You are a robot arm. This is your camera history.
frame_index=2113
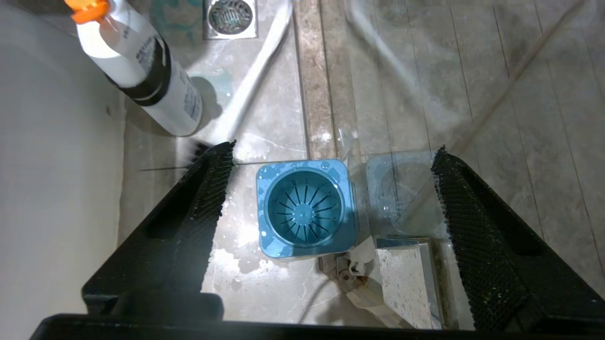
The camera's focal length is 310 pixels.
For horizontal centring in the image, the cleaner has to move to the right.
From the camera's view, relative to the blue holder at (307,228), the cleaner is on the left.
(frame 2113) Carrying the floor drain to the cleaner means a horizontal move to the left in the frame.
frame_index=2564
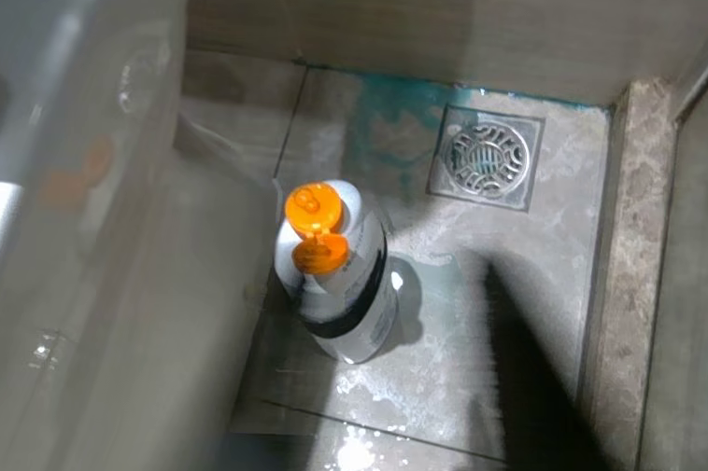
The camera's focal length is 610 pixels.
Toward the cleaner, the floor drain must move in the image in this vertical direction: down.
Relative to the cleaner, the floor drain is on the right in the image.
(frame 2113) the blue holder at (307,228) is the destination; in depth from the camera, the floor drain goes closer
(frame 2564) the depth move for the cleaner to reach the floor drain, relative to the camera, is farther
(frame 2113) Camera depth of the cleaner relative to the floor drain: closer.
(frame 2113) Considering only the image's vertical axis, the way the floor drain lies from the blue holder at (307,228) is up.
